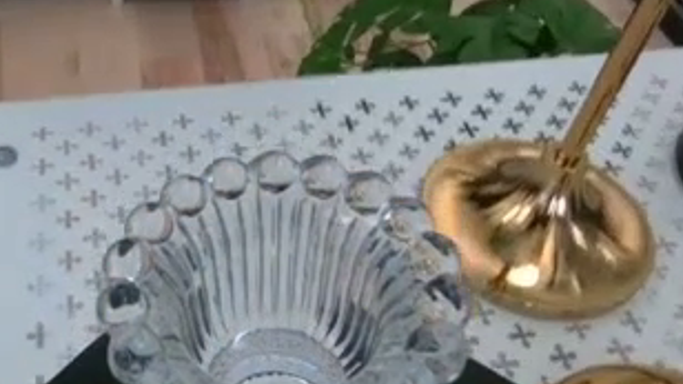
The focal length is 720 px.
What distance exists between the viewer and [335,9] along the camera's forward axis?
56.8 centimetres

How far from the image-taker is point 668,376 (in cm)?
19.1

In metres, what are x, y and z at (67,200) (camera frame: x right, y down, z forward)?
(-0.082, 0.003, 0.205)

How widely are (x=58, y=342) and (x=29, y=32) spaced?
15.54 inches

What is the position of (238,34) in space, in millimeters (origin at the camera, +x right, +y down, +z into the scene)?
(-78, -116, 532)

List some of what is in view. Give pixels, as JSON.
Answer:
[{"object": "glass holder", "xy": [278, 342]}]

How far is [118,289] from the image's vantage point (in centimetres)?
7.9

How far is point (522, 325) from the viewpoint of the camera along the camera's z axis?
20.3 cm

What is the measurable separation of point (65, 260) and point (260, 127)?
0.080 m

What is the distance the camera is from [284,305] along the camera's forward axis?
0.103 m

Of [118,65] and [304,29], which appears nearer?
[118,65]

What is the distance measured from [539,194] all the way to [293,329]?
12.3 centimetres

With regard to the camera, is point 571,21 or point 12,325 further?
point 571,21

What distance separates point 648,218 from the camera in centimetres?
23.7

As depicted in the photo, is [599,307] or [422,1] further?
[422,1]

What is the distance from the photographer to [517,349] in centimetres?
19.7

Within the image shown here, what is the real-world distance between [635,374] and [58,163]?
0.553 ft

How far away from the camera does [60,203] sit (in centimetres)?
20.4
